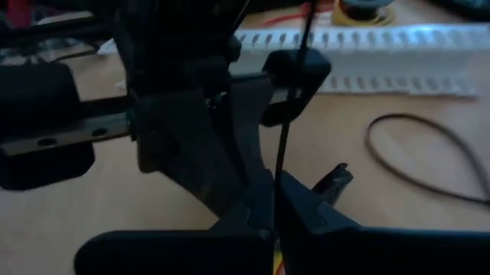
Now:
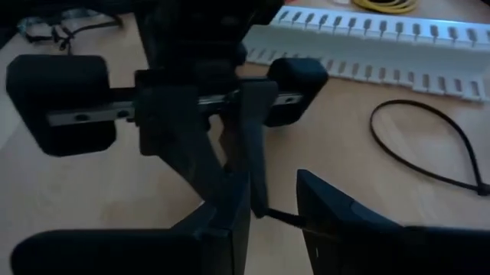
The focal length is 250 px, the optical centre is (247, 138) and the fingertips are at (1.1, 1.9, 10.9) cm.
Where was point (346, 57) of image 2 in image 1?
[339, 72]
